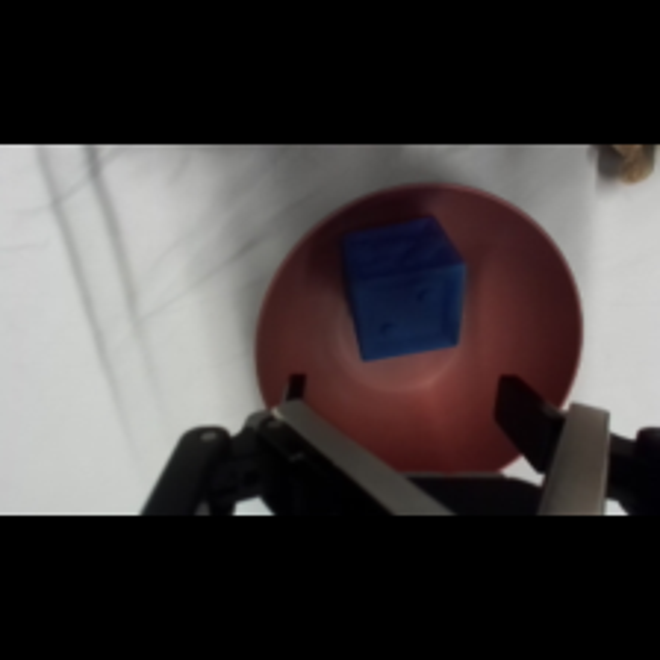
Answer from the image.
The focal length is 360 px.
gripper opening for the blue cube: 5.6 centimetres
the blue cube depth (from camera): 17.1 centimetres
